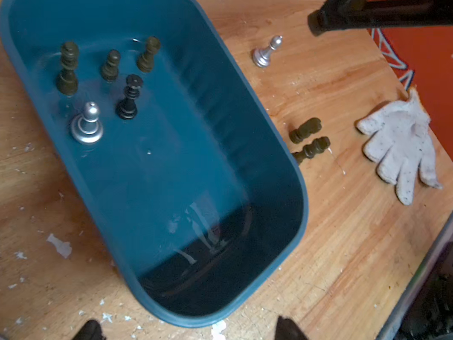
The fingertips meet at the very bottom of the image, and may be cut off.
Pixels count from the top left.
Input: depth of the storage box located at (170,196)
Output: ~25.3 cm.
Input: depth of the silver pawn
Output: ~36.1 cm.
Input: Checking alignment with the silver pawn: does the arm go left or right?
Output: Right.
Input: So is the storage box left of the fingers, or right of them?
Output: Left.
Input: Relative to the claw's center line in the wrist camera, how far up or down is the silver pawn?
Output: Up 4.9 cm.
